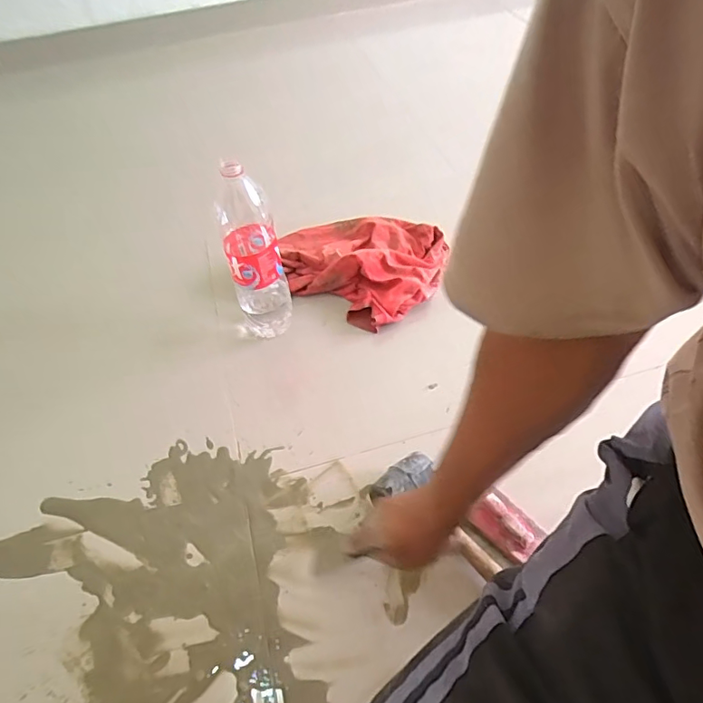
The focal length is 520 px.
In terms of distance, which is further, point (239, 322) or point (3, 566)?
point (239, 322)

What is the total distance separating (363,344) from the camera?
90.2cm

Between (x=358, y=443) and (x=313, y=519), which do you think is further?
(x=358, y=443)

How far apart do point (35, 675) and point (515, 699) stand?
1.873 ft

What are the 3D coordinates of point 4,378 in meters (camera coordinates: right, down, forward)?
(-0.566, 0.044, 0.849)

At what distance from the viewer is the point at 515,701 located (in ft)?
1.03

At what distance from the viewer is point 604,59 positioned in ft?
0.58

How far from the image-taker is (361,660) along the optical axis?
592 millimetres

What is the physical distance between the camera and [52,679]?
597mm

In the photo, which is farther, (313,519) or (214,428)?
(214,428)

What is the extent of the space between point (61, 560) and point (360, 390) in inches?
18.71

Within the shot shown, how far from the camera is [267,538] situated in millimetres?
689

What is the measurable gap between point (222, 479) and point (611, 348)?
0.56 metres

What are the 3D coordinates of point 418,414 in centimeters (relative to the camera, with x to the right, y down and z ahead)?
(10.3, 9.7, 80.4)

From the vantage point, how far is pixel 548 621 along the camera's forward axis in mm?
325

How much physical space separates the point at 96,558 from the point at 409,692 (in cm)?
49.5

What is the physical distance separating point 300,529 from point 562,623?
43.0 cm

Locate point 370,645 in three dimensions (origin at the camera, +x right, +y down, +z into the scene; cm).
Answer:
(2.3, 34.0, 60.1)

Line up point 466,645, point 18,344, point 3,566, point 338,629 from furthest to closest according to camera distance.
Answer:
1. point 18,344
2. point 3,566
3. point 338,629
4. point 466,645

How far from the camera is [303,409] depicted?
817 mm

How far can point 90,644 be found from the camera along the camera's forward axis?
62.1cm

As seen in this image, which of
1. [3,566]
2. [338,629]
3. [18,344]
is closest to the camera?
[338,629]

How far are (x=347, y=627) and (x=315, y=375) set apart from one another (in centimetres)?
38.2
